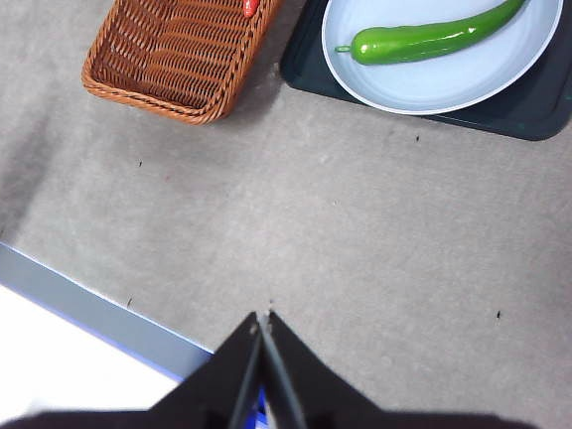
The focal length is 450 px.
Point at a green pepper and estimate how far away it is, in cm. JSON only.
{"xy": [378, 45], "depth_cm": 40.4}
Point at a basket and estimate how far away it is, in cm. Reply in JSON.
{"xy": [173, 59], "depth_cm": 52.0}
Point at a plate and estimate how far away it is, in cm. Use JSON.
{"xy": [447, 83], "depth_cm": 40.4}
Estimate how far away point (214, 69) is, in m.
0.493
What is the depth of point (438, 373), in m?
0.356
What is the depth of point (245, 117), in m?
0.478
